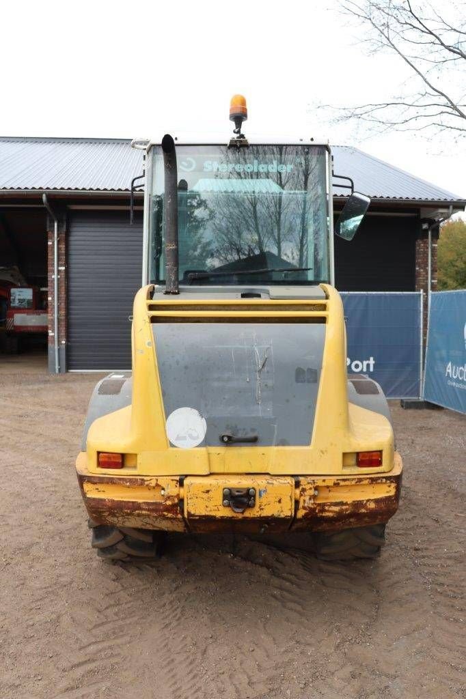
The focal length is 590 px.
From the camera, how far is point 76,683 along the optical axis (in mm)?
2908

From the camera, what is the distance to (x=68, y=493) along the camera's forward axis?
19.2ft

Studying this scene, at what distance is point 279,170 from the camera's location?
4.43 metres

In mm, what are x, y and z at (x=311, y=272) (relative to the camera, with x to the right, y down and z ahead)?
(576, -566, 4367)

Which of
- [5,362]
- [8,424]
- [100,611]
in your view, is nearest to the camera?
[100,611]

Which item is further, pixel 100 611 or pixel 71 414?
pixel 71 414

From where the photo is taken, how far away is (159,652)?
3166 mm

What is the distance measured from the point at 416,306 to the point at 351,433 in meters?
7.51

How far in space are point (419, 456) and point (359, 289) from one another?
913 cm

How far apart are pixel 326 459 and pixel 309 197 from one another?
2109 mm

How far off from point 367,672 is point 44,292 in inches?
819

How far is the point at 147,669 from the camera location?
9.94 feet

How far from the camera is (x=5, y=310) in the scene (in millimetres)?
21875

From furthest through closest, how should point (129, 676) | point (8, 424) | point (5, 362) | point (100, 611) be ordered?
point (5, 362) → point (8, 424) → point (100, 611) → point (129, 676)

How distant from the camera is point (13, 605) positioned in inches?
145

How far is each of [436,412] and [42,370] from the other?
10816 millimetres

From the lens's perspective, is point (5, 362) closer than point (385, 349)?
No

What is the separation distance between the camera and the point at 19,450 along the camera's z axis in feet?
25.3

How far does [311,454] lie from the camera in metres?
3.21

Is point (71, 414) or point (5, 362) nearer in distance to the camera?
point (71, 414)

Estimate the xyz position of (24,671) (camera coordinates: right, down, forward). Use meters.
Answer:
(-1.05, 1.63, 3.00)

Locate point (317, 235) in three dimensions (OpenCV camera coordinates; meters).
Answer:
(0.62, -0.85, 4.39)

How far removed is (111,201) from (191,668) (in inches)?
526
